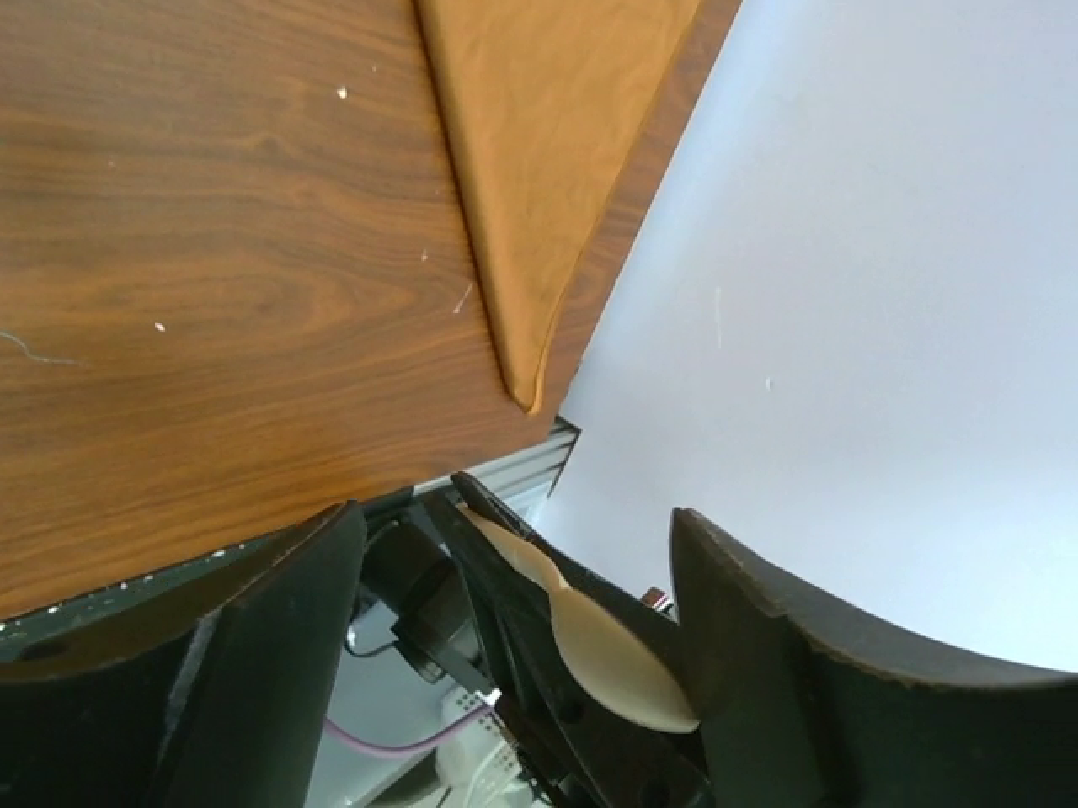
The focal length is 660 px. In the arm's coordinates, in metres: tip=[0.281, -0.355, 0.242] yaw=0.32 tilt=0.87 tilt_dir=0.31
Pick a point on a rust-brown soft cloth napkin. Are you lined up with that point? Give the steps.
Rust-brown soft cloth napkin: pixel (548, 83)
Going straight down, the gripper lands at: (56, 177)
Error right in the image ≈ 0.280 m
Error up in the image ≈ -0.049 m, ignoring height (the point only appears above the landing spot because of the viewpoint)
Image right, in the arm's axes = (cos(yaw), sin(yaw)) = (cos(0.32), sin(0.32)) = (0.949, 0.315)
Image up, in the arm's axes = (-sin(yaw), cos(yaw)) = (-0.315, 0.949)
Move = error right × image right + error up × image up = 0.280 × (0.949, 0.315) + (-0.049) × (-0.315, 0.949) = (0.281, 0.042) m
New position = tip + move = (0.281, -0.355) + (0.281, 0.042) = (0.562, -0.313) m
Distance to move = √(0.281² + 0.042²) = 0.284 m
Lined up (within 0.02 m)? 0.284 ≥ 0.02, so no
